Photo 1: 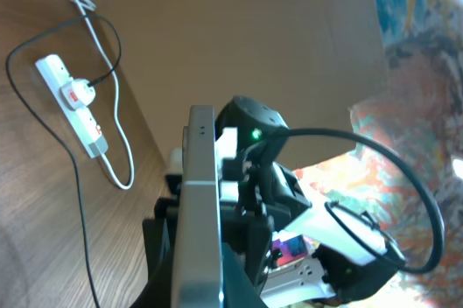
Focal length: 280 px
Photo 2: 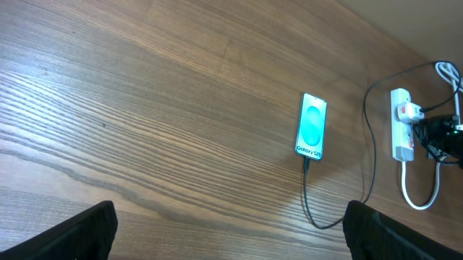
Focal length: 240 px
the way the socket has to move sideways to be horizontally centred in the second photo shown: left.
